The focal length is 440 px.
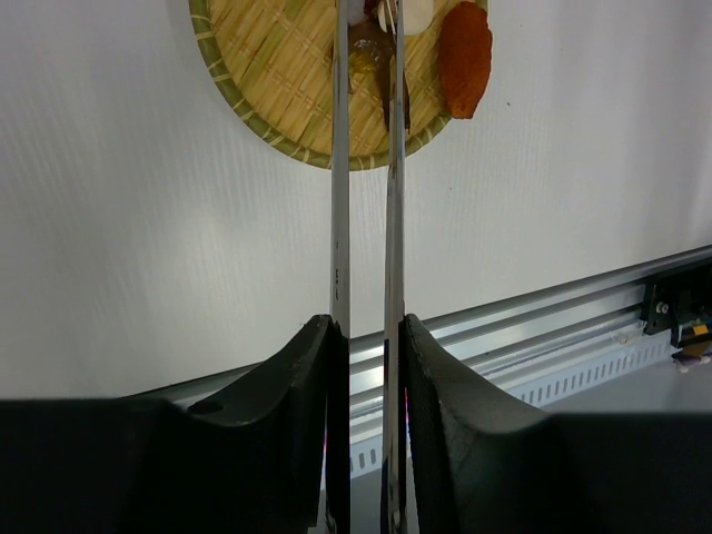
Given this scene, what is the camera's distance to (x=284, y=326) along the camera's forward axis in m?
0.316

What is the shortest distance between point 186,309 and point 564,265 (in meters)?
0.327

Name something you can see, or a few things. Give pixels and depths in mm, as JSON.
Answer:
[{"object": "yellow plate", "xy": [257, 67], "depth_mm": 241}]

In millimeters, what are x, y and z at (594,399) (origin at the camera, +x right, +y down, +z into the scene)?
(264, 150, 489)

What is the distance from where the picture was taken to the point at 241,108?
23.9 centimetres

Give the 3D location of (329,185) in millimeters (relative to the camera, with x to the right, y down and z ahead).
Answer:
(-21, -56, 294)

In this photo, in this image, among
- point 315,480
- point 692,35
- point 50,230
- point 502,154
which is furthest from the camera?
point 692,35

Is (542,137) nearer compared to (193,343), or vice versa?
(193,343)

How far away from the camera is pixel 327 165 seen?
0.266 meters

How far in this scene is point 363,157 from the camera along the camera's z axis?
10.83 inches

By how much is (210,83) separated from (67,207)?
10.7 centimetres

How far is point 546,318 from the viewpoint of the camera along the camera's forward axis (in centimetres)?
41.6

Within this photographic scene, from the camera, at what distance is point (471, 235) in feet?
1.154

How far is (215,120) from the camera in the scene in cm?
25.5

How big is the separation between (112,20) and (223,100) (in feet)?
0.211

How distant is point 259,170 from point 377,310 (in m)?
0.140

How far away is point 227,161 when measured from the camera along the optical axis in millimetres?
265

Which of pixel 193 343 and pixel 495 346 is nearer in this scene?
pixel 193 343
